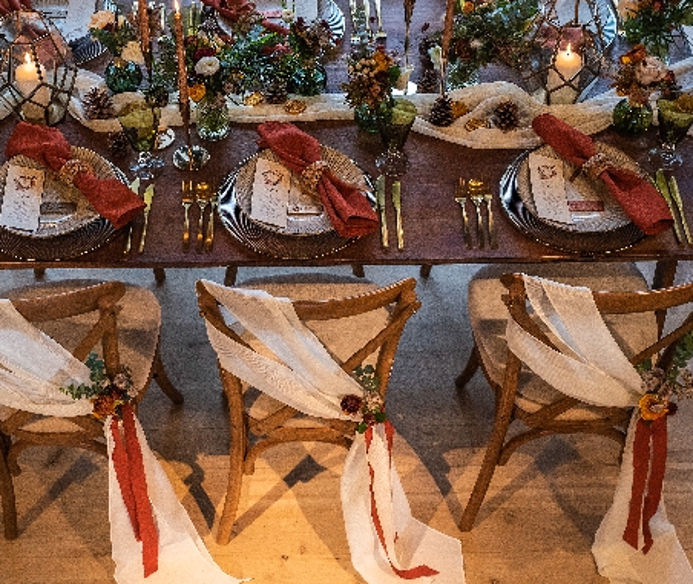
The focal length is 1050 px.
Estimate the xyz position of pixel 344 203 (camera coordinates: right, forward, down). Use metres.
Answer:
(-0.01, 2.36, -0.20)

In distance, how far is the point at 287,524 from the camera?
2726 mm

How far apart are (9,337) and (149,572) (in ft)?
2.41

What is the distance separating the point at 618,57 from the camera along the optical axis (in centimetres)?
283

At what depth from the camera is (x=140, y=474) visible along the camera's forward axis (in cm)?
247

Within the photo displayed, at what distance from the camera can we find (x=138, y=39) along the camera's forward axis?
2.70m

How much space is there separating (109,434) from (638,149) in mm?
1453

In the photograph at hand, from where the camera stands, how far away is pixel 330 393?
2366 millimetres

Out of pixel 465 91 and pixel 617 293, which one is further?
pixel 465 91

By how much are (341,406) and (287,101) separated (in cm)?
82

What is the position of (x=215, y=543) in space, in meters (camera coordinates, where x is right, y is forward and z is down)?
(-0.33, 2.68, 0.64)

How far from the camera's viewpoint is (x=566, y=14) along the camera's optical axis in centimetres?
298

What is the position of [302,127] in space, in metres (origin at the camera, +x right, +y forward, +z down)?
(-0.11, 2.65, -0.42)

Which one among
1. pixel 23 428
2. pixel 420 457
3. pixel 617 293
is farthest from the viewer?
pixel 420 457

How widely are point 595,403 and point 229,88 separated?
1141 mm

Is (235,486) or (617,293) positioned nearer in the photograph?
(617,293)

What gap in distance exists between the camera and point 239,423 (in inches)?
97.4

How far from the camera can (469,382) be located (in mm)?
3041

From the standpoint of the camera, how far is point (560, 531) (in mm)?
2736

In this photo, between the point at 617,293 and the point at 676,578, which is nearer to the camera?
the point at 617,293

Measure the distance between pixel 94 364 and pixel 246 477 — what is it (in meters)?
0.69

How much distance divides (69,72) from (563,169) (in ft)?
4.16

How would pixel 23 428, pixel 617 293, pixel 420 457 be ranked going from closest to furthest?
pixel 617 293 → pixel 23 428 → pixel 420 457
